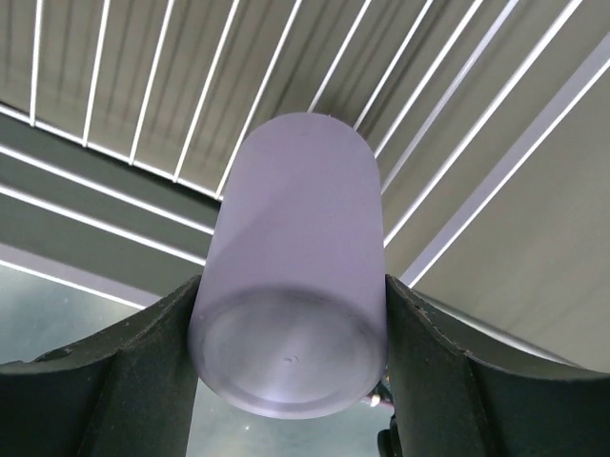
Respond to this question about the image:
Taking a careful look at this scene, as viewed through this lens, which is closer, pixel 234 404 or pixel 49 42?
pixel 234 404

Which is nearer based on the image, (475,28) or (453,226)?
(475,28)

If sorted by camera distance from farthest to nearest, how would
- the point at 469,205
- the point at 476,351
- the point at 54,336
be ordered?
the point at 54,336
the point at 469,205
the point at 476,351

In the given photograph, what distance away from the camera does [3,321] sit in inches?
13.92

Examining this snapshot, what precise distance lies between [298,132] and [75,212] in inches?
5.20

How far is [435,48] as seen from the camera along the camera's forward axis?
221mm

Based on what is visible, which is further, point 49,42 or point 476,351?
point 49,42

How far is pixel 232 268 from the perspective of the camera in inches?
4.21

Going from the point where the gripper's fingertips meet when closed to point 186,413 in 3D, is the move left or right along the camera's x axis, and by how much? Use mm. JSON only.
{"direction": "left", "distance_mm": 31}

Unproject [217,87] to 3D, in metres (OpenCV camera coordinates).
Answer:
(-0.054, -0.090, 0.231)

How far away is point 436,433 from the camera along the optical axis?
8.3 centimetres

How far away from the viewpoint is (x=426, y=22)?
0.211 meters

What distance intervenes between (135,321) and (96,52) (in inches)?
7.26

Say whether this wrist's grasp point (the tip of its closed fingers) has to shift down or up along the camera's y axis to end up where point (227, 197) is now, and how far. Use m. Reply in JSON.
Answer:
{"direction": "up", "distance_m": 0.034}

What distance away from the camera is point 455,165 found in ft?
0.872

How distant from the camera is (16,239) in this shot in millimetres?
178

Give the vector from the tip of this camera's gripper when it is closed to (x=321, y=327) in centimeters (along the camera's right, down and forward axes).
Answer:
(0.8, 0.6, -4.6)

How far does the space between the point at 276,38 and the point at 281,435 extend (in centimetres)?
44.8

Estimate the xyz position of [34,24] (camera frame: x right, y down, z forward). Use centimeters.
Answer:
(-15.5, -11.9, 21.2)

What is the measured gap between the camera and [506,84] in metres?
0.228

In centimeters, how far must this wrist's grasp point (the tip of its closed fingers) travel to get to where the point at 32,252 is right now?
13.0

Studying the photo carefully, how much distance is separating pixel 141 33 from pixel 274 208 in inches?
6.48

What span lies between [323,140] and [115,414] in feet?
0.418

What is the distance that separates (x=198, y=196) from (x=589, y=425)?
26.1 cm

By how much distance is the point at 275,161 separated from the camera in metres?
0.147

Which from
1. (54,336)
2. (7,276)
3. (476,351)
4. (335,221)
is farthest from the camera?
(54,336)

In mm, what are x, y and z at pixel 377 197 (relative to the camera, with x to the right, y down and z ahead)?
(32, -15, 162)
